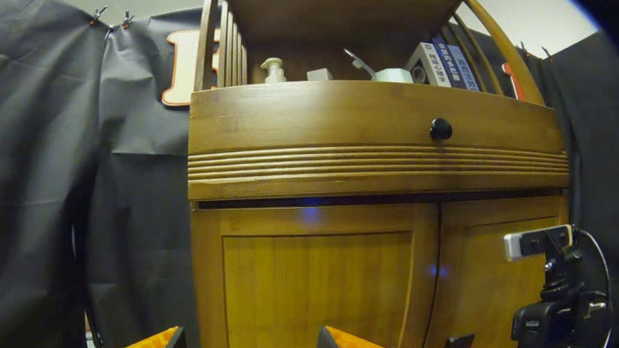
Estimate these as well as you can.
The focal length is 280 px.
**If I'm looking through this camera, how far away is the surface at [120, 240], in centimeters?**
roughly 45 centimeters

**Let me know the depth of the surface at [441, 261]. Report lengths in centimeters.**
roughly 26 centimeters

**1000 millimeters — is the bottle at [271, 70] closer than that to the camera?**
yes

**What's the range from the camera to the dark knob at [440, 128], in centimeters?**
roughly 26 centimeters

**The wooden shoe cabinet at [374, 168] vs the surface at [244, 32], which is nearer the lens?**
the wooden shoe cabinet at [374, 168]

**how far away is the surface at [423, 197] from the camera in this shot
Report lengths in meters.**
roughly 0.27 meters

